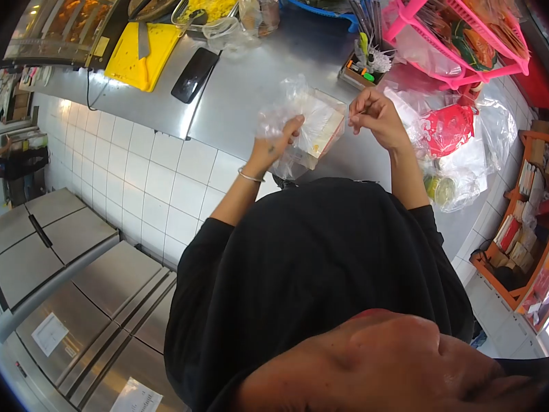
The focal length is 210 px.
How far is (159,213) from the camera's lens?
1743mm

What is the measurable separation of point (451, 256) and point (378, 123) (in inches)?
25.14

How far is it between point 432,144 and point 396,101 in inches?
5.67

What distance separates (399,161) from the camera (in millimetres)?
337

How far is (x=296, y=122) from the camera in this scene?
0.363 m

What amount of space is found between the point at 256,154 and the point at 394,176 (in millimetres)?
271

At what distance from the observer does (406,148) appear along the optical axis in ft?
1.023

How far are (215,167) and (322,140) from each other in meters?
1.237

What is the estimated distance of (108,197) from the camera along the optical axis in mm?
1847

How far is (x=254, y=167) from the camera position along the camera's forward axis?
0.369m

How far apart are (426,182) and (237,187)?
50.0cm

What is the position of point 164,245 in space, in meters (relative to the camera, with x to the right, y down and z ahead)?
(-1.057, 0.383, 1.806)

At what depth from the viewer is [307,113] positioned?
0.375 metres

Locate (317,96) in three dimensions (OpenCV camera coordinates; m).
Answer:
(0.088, -0.228, 0.391)

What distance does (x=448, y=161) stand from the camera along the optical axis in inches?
17.27

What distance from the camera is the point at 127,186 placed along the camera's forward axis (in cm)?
172.8

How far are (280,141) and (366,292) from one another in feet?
0.915

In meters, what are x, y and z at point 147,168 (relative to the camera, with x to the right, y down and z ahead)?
(-1.144, -0.329, 1.623)
